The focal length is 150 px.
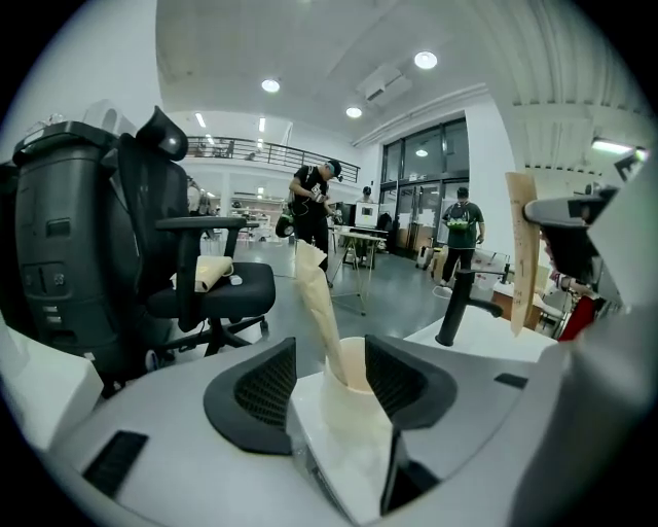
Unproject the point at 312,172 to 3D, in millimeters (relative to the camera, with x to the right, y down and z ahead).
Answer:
(-224, -1058, 1667)

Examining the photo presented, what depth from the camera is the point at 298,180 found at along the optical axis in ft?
5.430

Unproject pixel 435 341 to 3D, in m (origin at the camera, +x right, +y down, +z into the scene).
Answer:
(0.223, 0.169, 0.274)

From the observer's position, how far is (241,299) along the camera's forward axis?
0.507 m

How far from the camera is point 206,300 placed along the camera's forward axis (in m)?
0.437

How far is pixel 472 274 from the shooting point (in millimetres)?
231

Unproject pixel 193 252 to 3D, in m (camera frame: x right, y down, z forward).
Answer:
(-0.376, -0.026, 0.343)

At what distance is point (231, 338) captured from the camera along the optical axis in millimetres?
645

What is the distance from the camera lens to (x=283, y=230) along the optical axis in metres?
2.013

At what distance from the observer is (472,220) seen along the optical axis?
183.2 cm

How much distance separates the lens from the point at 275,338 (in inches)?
37.13

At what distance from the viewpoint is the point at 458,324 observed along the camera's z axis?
9.59 inches
